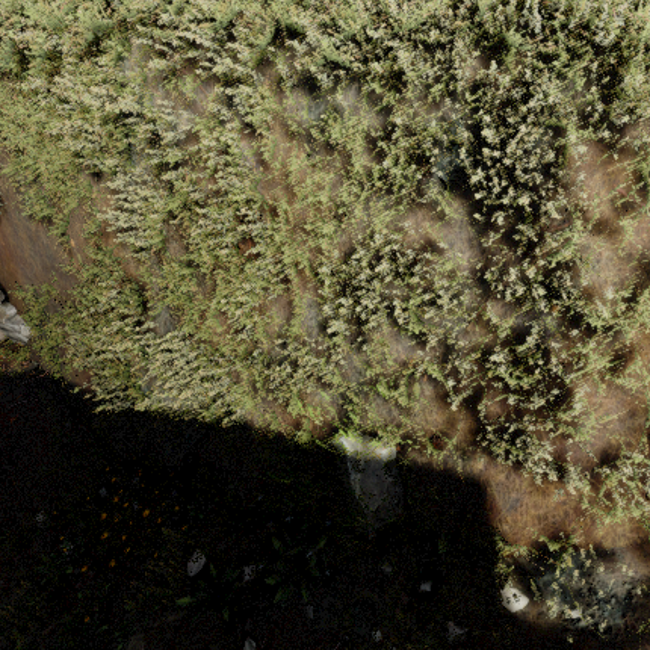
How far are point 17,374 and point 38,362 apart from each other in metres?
0.20

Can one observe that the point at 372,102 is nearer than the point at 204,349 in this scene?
Yes

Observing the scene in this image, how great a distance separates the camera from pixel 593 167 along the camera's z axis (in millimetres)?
2151

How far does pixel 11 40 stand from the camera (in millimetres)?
3271

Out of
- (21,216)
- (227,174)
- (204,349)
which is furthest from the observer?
(21,216)

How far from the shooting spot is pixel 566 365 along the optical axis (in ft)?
7.53

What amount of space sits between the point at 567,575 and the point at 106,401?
3.23 m

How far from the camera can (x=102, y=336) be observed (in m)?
3.33

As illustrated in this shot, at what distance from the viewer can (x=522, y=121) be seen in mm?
2223

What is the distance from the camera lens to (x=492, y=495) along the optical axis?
241 cm

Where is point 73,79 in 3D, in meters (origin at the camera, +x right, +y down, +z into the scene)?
(-1.46, -1.43, 2.87)

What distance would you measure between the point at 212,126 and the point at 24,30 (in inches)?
57.4

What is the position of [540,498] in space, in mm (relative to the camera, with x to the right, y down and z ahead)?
(1052, 843, 2314)

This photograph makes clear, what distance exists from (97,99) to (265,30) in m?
1.13

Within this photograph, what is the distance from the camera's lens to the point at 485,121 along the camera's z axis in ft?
7.36

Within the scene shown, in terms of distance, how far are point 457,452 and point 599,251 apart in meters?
1.21

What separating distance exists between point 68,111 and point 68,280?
1.35 meters

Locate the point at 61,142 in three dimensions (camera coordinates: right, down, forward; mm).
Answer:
(-1657, -1148, 3119)

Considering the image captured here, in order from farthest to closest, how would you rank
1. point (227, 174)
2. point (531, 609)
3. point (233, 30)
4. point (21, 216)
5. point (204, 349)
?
point (21, 216) > point (204, 349) > point (227, 174) > point (233, 30) > point (531, 609)

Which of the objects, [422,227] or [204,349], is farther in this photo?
[204,349]

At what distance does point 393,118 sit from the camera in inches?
88.8

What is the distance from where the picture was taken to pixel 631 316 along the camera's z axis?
221cm

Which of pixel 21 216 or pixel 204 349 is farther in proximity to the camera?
pixel 21 216
